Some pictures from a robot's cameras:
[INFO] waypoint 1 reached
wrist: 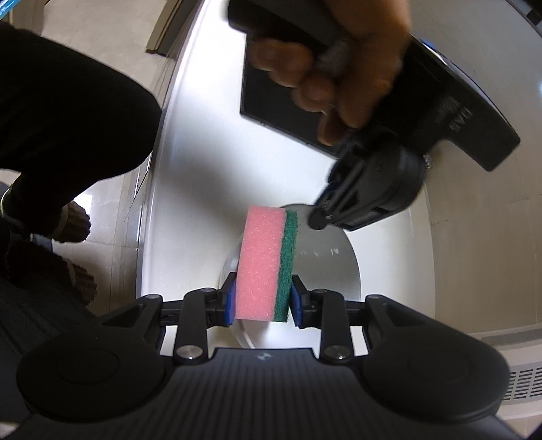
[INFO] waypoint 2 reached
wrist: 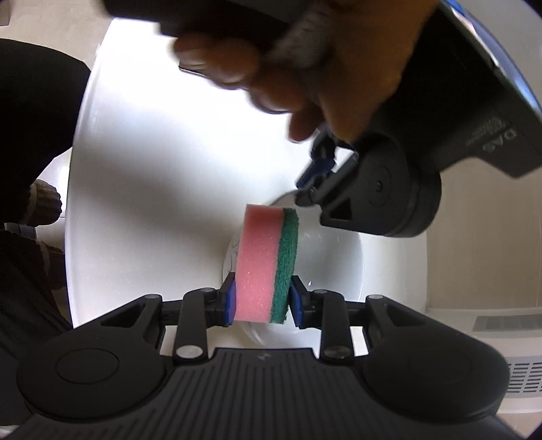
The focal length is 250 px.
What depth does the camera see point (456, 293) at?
approximately 0.419 meters
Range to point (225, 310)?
approximately 0.096 meters
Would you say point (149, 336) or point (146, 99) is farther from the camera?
point (146, 99)
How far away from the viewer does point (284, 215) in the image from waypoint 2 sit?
approximately 0.130 meters
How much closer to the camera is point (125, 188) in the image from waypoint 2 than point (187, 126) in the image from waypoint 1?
0.121 meters
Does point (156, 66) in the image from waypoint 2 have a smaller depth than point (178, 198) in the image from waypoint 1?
yes
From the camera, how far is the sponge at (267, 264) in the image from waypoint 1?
approximately 0.119 meters
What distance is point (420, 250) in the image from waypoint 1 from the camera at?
approximately 0.547 meters
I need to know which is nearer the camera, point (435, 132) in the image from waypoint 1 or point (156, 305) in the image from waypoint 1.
point (156, 305) in the image from waypoint 1
